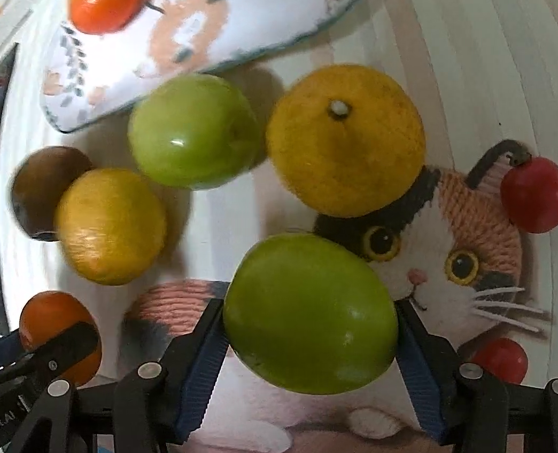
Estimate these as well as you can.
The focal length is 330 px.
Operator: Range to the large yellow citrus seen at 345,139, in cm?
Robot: 9.3 cm
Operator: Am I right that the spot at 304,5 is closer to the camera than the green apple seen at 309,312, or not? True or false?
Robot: false
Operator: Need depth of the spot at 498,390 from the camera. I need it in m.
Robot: 0.058 m
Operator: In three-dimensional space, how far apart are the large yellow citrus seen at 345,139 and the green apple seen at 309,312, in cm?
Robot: 5.1 cm
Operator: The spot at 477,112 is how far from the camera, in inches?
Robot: 4.9 in
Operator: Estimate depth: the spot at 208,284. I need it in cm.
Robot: 17.7 cm
